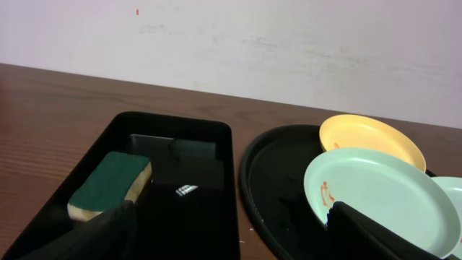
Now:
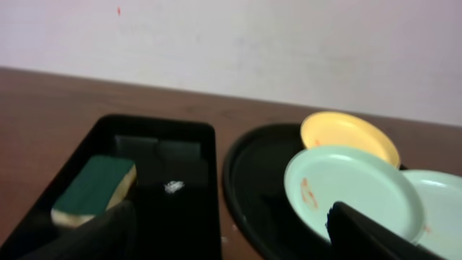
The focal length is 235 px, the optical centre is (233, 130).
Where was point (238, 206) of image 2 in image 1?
[256, 208]
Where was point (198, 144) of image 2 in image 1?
[213, 144]
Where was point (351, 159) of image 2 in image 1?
[375, 163]
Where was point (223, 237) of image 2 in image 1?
[241, 241]
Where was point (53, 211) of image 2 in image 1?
[69, 205]
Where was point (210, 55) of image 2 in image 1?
[226, 55]
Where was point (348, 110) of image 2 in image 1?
[367, 114]
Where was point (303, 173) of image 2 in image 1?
[323, 176]
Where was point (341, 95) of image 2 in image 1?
[361, 98]
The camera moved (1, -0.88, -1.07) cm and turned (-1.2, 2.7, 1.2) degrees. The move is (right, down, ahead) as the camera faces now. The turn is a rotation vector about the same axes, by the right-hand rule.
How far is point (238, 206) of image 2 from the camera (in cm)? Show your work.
Match in image 1: (256, 208)
Lens distortion: small
With the camera's turn undone = (256, 208) rotated by (1.2, -2.7, -1.2) degrees = (246, 202)
Shift in x = 246 - 238 = 8 px, too small to triangulate
Depth ~ 32.2 cm
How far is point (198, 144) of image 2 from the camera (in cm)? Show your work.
Match in image 1: (213, 144)
Lens distortion: small
With the camera's turn undone = (213, 144) rotated by (1.2, -2.7, -1.2) degrees = (202, 140)
Shift in x = 202 - 198 = 4 px, too small to triangulate
Depth ~ 43.2 cm
